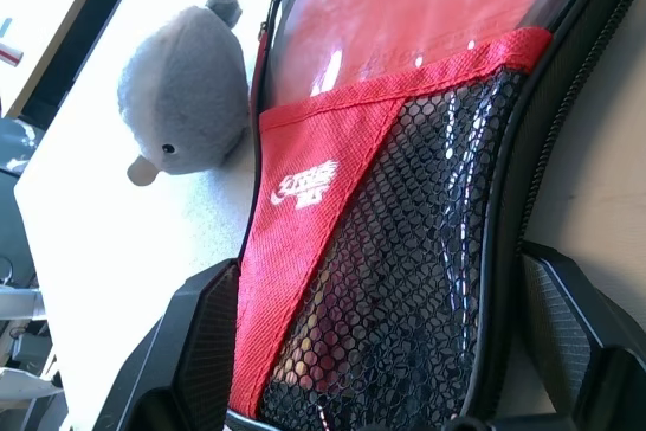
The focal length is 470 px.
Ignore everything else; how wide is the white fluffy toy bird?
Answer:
2.4 inches.
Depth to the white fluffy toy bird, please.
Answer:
8.4 inches.
